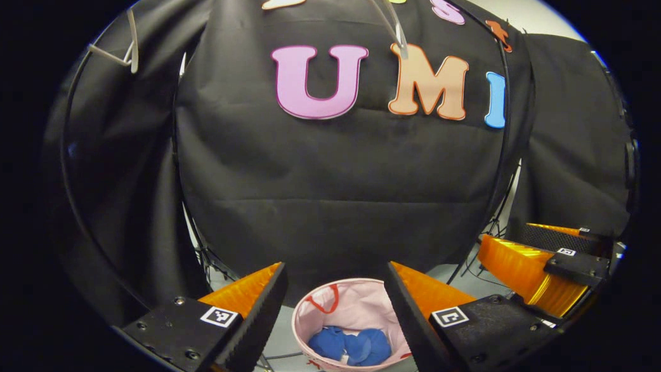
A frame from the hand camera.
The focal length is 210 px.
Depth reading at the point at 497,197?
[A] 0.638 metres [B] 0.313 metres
A
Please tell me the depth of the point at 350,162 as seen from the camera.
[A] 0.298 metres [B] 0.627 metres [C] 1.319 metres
B
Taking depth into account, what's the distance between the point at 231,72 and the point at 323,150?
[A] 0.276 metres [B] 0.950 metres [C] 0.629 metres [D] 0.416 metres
D
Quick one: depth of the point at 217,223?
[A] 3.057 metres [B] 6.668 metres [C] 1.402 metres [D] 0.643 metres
D
